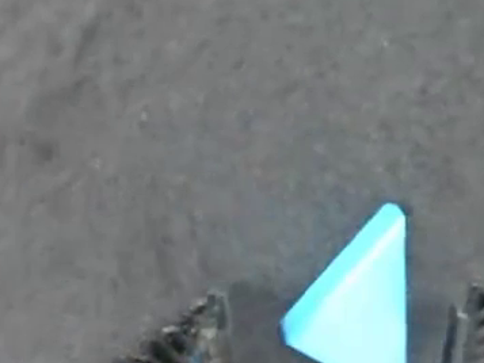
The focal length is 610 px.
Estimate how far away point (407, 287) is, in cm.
14.0
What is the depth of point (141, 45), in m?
0.105
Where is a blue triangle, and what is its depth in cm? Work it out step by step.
Pixel: (347, 321)
Opposite edges: (294, 304), (406, 304)
Size in the image = 406 − 294 = 112 px
True size ≈ 2.5 cm
Distance = focal length × true size ÷ size in the image = 610 × 2.5 ÷ 112 = 13.6 cm
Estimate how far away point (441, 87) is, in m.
0.122
